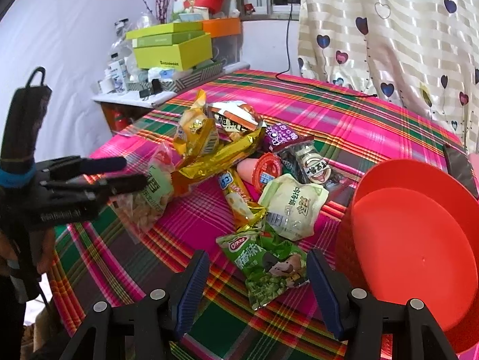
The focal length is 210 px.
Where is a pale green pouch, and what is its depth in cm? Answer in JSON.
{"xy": [292, 205], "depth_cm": 20.4}
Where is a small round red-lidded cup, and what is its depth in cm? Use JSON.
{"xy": [267, 172], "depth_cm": 22.6}
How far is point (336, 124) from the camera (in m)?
0.352
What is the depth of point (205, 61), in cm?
59.3
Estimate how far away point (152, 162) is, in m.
0.209
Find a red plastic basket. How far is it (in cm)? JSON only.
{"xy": [426, 255], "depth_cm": 16.5}
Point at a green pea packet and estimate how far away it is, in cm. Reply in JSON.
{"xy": [271, 269], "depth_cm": 15.0}
